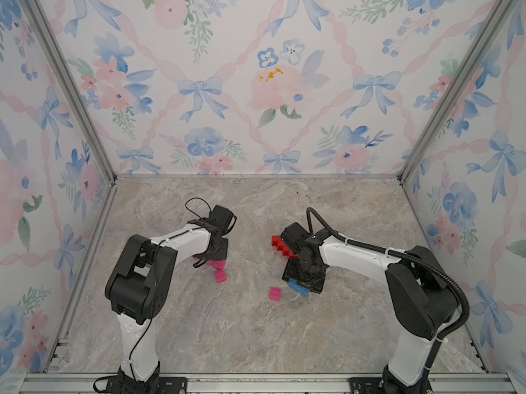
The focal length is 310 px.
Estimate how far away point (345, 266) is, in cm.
63.8
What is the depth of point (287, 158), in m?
1.205
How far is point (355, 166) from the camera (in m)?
1.234
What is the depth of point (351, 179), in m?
1.232
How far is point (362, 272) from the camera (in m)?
0.598
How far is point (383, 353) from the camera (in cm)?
82.1
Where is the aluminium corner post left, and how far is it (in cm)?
(105, 162), 118.3 cm
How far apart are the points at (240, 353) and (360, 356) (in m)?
0.320
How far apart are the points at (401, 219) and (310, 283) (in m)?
0.496
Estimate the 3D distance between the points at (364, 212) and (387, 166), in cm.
25.4
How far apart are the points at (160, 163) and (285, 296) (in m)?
0.707
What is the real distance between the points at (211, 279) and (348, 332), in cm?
42.2
